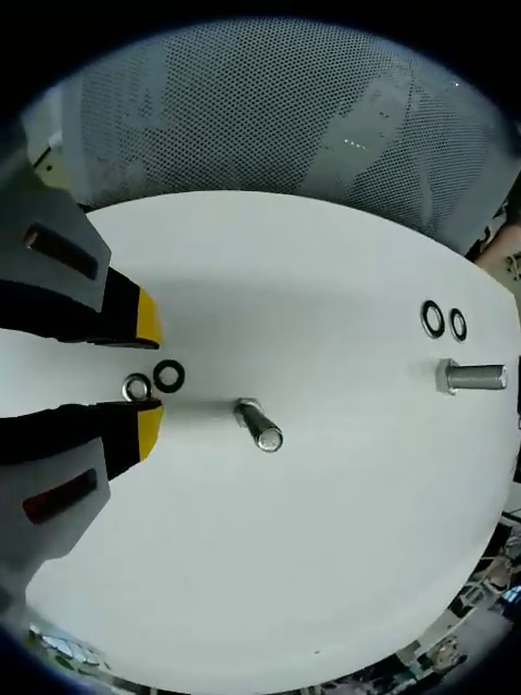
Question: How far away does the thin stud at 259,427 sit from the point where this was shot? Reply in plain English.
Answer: Its depth is about 0.082 metres.

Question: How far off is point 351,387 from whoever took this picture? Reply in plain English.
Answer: It's roughly 0.148 metres from the lens.

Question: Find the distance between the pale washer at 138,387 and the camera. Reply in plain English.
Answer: The depth is 0.126 metres.

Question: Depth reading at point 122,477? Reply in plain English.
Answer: Looks like 0.121 metres.

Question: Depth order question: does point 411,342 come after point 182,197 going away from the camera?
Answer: Yep.

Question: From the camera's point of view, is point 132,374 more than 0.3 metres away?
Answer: Nope.

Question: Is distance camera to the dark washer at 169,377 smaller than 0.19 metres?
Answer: Yep.

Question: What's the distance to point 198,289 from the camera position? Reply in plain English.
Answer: Maybe 0.135 metres.

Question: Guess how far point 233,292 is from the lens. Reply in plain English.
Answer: Its depth is about 0.138 metres.

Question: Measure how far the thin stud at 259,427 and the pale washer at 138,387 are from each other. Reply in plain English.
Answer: Close to 0.087 metres.

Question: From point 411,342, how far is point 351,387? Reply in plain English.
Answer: About 0.073 metres, straight-line.

